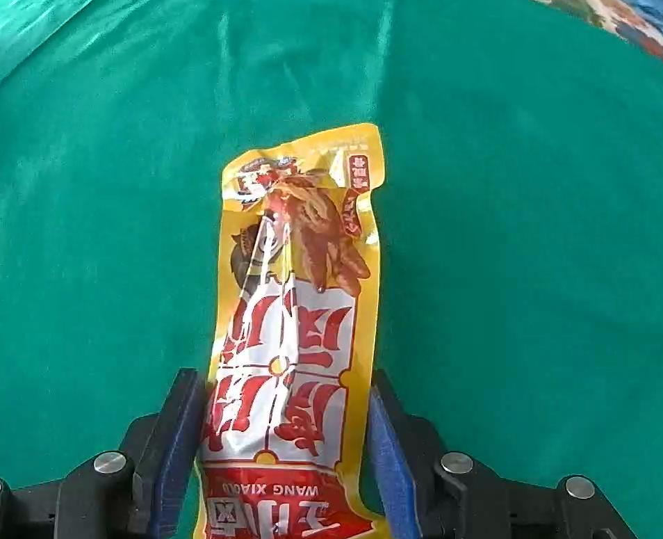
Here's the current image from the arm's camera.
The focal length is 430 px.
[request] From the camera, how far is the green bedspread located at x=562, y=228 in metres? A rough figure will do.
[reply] 0.17 m
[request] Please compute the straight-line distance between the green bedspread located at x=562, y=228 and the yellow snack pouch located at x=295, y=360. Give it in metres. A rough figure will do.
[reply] 0.14 m
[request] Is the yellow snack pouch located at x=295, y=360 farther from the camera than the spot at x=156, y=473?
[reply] yes
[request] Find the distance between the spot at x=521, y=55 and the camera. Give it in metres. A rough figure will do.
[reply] 0.25 m
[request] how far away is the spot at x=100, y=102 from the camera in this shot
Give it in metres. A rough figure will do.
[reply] 0.19 m
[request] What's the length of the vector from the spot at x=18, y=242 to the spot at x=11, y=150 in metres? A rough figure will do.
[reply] 0.07 m
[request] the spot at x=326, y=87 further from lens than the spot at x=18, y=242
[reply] yes
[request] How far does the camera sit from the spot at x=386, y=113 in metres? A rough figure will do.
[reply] 0.20 m
